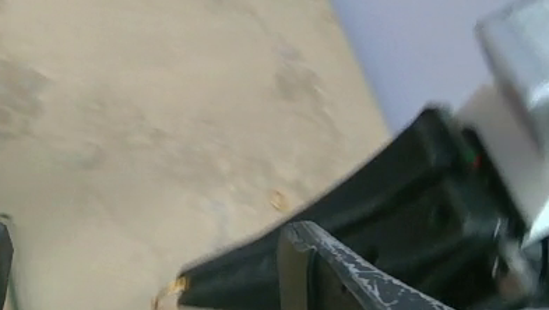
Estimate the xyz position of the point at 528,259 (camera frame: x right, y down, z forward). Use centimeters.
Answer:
(9.8, 4.0, 25.3)

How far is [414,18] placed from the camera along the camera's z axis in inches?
34.14

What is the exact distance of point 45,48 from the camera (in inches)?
20.82

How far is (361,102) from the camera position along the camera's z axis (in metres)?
0.846

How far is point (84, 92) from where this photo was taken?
0.541 m

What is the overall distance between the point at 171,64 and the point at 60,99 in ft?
0.473

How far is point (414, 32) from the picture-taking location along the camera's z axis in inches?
34.27

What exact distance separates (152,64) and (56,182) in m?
0.178

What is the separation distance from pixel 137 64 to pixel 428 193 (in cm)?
42.9

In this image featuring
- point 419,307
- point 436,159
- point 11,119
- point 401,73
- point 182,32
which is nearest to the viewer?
point 419,307

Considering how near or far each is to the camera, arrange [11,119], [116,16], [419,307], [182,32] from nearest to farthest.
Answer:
[419,307] → [11,119] → [116,16] → [182,32]

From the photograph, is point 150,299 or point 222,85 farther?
point 222,85

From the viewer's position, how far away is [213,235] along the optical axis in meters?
0.583

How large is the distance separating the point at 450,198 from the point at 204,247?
378 mm

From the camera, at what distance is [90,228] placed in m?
0.494

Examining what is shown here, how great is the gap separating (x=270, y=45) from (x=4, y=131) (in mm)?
379

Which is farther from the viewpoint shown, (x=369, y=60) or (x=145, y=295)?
(x=369, y=60)

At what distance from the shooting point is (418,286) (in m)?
0.234

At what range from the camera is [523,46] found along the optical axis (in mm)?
199

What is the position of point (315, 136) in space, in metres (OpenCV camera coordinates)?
(0.046, -0.024, 0.748)

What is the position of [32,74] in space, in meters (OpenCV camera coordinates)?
(-0.216, -0.072, 0.510)

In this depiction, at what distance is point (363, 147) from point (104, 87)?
1.239ft
